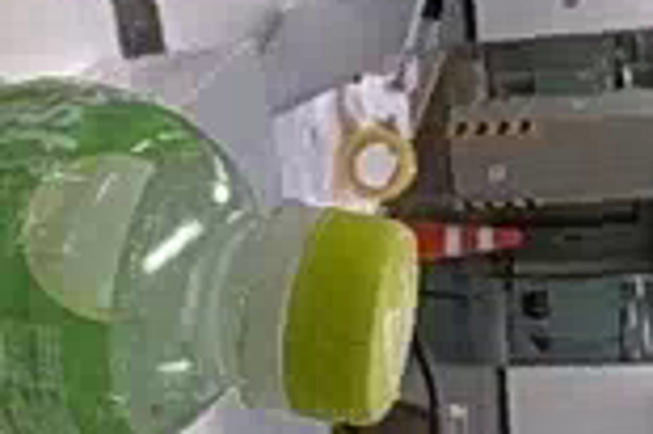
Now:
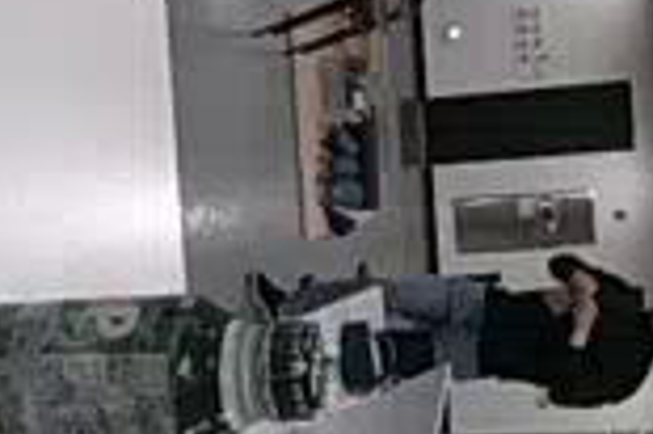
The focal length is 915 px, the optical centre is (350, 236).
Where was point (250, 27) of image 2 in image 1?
out of view
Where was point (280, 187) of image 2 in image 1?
out of view
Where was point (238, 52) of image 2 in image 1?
out of view
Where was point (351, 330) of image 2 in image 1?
out of view
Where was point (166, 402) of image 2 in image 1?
out of view
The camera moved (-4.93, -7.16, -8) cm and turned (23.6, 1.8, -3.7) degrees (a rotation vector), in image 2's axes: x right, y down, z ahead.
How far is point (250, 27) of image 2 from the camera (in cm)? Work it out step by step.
Same point in image 1: out of view, so can't triangulate
Depth ≈ 419.0 cm
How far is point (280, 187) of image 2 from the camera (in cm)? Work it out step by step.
Same point in image 1: out of view, so can't triangulate
Depth ≈ 455.5 cm
